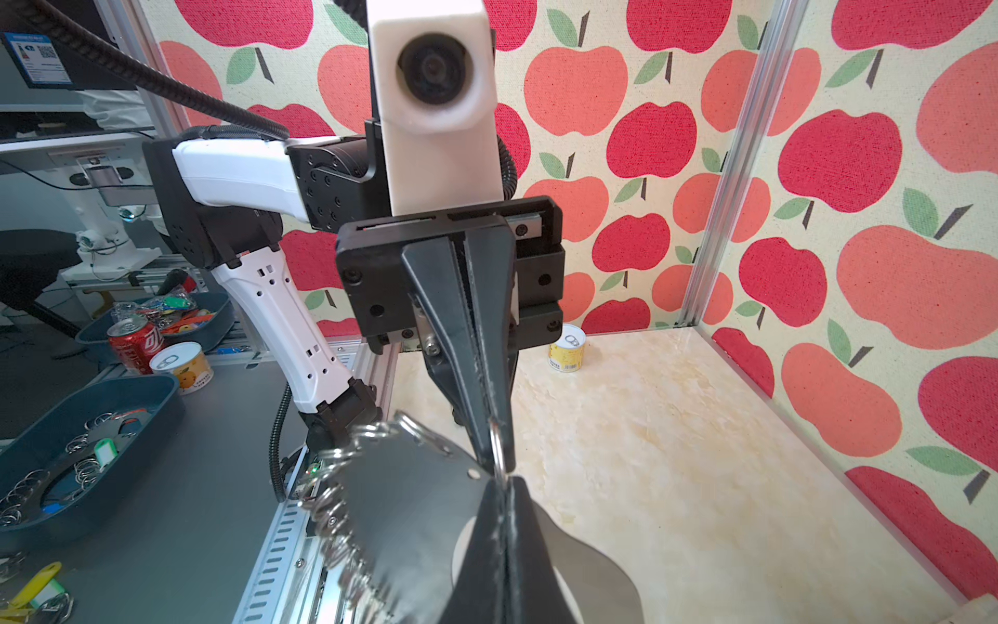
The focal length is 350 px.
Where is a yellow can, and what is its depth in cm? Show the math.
Position in the image: (182, 360)
Edge pixels: (170, 346), (193, 391)
Size in pixels = √((193 - 170)² + (391 - 346)²) = 51 px
Physical size ≈ 9.1 cm
Distance = focal length · physical size / size in pixels = 350 · 9.1 / 51 = 62.5 cm
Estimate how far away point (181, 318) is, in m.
0.80
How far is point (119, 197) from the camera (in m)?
0.69
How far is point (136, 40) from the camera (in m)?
0.51
